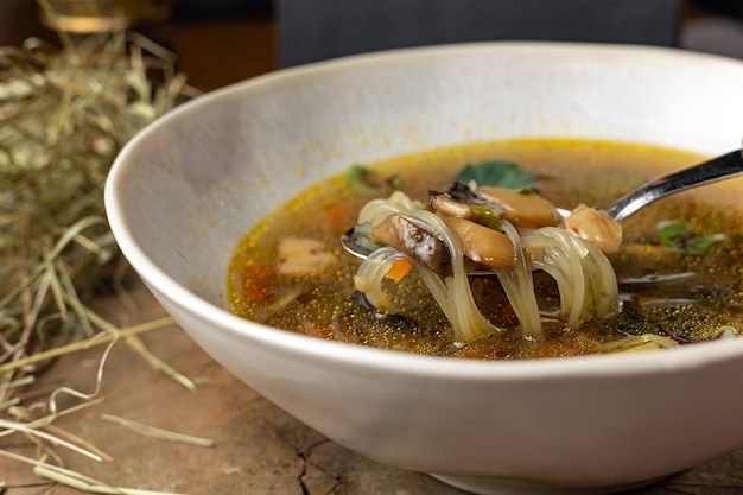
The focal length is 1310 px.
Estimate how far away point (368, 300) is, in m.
0.37
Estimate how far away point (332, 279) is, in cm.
38.5
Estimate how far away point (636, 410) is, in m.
0.27
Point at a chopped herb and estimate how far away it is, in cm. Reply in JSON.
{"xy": [497, 175], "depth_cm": 44.2}
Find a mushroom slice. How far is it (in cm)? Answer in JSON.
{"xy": [413, 242], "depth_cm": 34.5}
